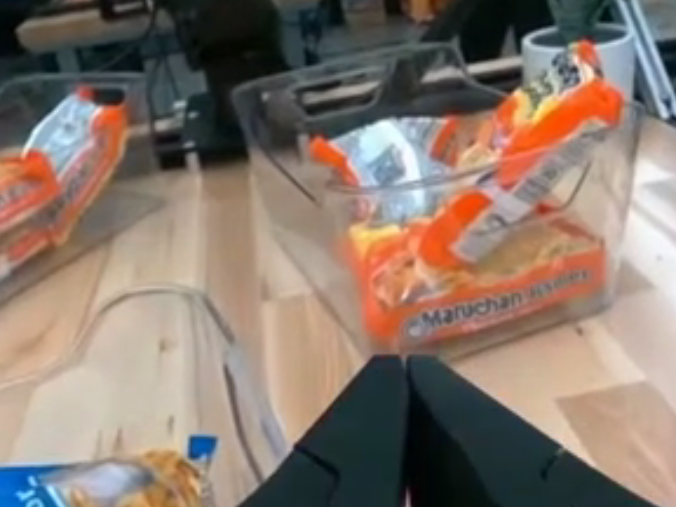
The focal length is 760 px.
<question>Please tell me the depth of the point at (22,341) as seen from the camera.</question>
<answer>~488 millimetres</answer>
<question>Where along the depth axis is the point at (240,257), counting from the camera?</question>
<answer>~554 millimetres</answer>
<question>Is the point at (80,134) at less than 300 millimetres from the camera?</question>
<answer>no</answer>
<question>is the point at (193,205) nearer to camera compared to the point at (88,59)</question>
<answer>yes</answer>
